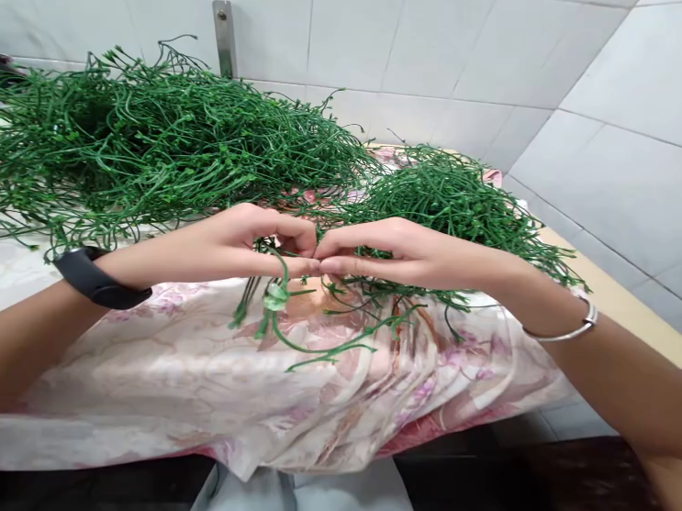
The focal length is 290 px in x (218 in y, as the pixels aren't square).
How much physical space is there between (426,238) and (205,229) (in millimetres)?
128

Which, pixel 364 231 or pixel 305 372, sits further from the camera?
pixel 305 372

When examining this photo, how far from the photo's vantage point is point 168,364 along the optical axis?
19.8 centimetres

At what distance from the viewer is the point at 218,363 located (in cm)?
20.3

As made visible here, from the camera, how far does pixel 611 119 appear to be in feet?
1.695

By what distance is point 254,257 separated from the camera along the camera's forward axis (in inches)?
6.36

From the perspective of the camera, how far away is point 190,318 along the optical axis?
0.222 meters

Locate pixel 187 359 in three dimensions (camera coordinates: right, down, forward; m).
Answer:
(-0.105, 0.094, 0.201)

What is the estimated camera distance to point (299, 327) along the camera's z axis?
230mm

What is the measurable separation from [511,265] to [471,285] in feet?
0.098

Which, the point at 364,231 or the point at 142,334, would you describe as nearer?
the point at 364,231

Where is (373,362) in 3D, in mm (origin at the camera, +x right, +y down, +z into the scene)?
(23, 100, 218)

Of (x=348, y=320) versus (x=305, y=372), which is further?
(x=348, y=320)

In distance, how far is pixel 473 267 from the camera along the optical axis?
17.4 centimetres

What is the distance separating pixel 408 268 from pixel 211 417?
241 millimetres

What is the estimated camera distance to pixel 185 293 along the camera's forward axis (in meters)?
0.244

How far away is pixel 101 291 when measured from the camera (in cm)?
14.8

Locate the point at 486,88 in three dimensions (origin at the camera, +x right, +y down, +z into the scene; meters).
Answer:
(0.301, -0.457, 0.574)

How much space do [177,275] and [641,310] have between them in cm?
42.0

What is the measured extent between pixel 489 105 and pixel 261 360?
2.492 feet

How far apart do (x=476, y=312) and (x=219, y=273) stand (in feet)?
0.708
